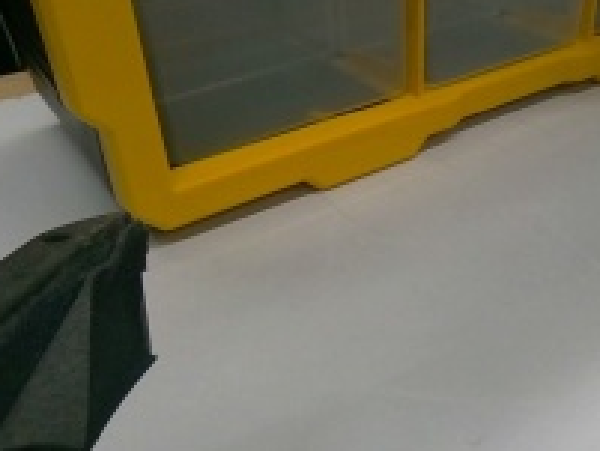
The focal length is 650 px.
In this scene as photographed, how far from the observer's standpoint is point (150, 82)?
23.0cm

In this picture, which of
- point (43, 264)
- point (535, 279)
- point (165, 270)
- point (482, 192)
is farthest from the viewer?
point (482, 192)

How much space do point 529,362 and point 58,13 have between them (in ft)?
0.564

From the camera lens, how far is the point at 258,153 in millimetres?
260

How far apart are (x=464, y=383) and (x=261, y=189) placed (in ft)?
0.382

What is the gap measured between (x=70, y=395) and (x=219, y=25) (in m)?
0.177

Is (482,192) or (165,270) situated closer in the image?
(165,270)

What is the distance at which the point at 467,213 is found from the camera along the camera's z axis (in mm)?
258

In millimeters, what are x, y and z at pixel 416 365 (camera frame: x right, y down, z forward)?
(35, 42, 193)

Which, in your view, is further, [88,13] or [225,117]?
[225,117]

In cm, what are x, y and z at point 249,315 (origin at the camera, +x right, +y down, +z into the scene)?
(-1.6, 2.9, 22.0)

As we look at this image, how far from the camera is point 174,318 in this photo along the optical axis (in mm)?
223

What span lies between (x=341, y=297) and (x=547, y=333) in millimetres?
69

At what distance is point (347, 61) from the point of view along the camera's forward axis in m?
0.268

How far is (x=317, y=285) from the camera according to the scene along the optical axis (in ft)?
0.752

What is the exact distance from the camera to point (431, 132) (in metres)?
0.296

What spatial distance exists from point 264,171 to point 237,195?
14 millimetres

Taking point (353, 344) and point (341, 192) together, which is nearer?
point (353, 344)

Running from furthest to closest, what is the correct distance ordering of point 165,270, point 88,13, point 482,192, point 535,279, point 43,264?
point 482,192 > point 165,270 > point 535,279 > point 88,13 > point 43,264

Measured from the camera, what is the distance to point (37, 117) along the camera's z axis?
0.366 metres

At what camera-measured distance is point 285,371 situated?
0.197 metres

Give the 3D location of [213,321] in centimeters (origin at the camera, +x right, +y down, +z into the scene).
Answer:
(-2.7, 3.1, 21.9)

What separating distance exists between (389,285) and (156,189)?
3.52 inches
